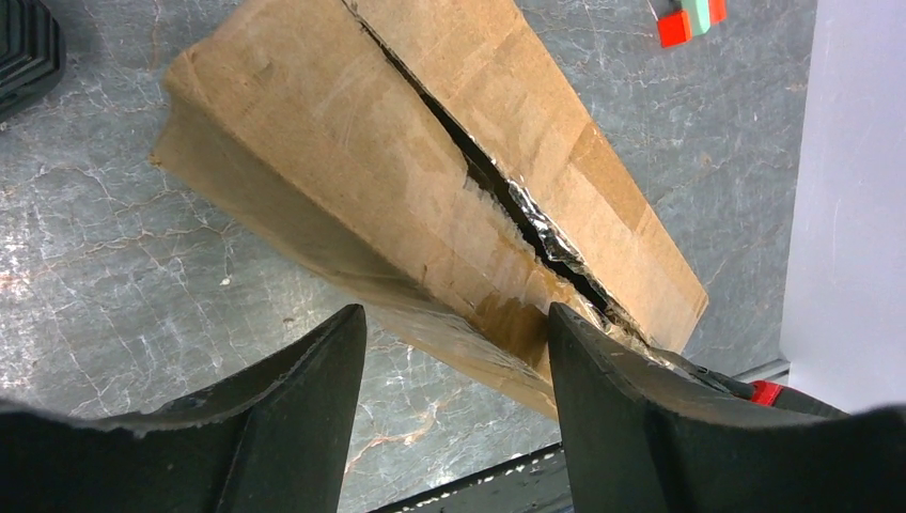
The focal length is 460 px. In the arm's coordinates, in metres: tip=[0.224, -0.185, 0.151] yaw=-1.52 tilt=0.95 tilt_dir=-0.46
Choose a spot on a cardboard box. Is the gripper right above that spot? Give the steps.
Cardboard box: pixel (381, 128)
Where the gripper would land: (454, 315)
Error right in the picture ~ -0.036 m
Error up in the picture ~ 0.051 m
Picture right, in the arm's axes = (cos(yaw), sin(yaw)) = (cos(-1.52), sin(-1.52)) = (0.051, -0.999)
Picture up, in the arm's axes = (-sin(yaw), cos(yaw)) = (0.999, 0.051)
Move = error right * picture right + error up * picture up = -0.036 * (0.051, -0.999) + 0.051 * (0.999, 0.051) = (0.049, 0.039) m
Target = tip + move = (0.224, -0.185) + (0.049, 0.039) = (0.273, -0.146) m
Distance to move = sqrt(0.049**2 + 0.039**2) = 0.063 m
Lined up (within 0.02 m)? 0.063 >= 0.02, so no
